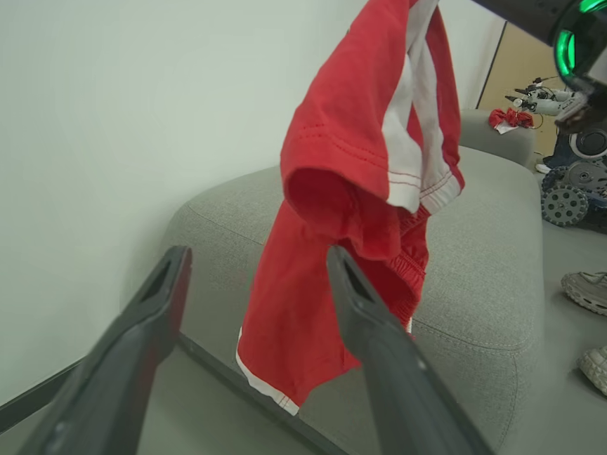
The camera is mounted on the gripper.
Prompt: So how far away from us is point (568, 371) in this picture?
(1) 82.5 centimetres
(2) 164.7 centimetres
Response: 1

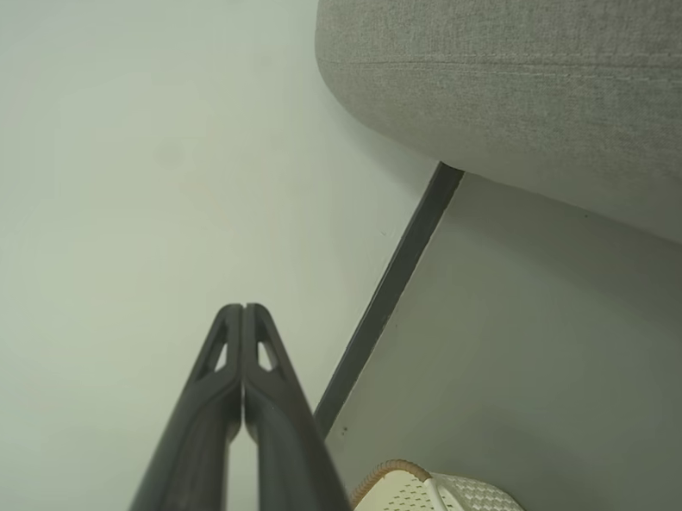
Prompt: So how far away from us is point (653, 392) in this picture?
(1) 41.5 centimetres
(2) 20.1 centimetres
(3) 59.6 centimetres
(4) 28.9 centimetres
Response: 1

